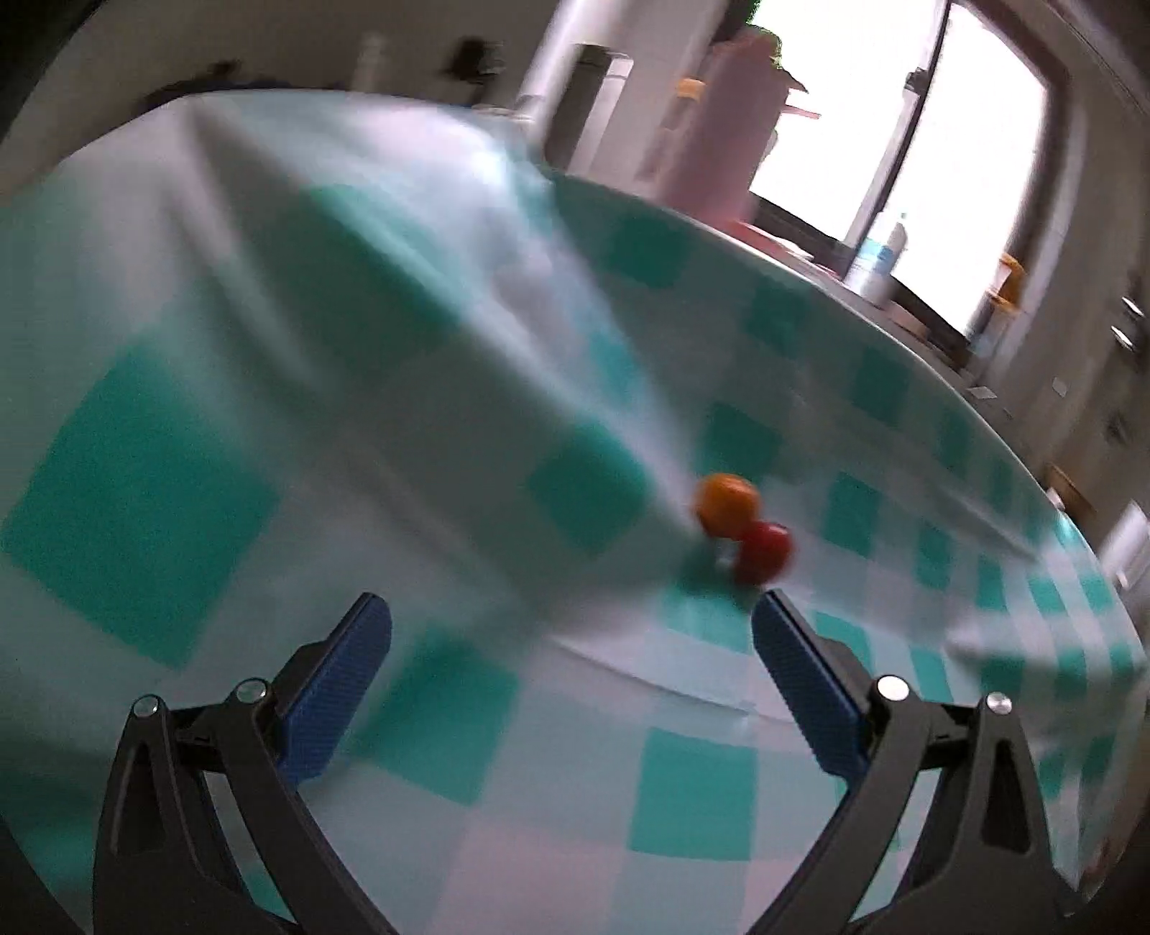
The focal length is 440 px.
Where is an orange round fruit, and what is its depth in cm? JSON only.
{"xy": [727, 504], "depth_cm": 24.4}
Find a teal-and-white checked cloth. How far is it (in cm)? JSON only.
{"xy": [403, 375], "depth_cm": 11.5}
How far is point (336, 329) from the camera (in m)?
0.099
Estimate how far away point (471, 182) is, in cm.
15.5
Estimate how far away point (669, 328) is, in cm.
28.8
